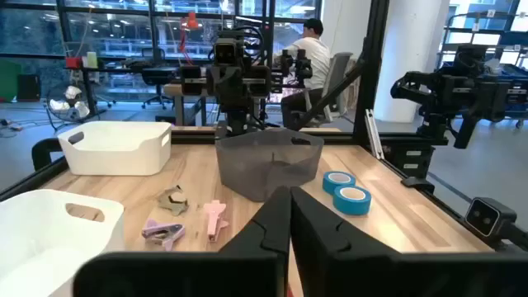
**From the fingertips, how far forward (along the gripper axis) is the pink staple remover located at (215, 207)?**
233 mm

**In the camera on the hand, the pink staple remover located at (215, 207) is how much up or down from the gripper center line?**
Down by 149 mm

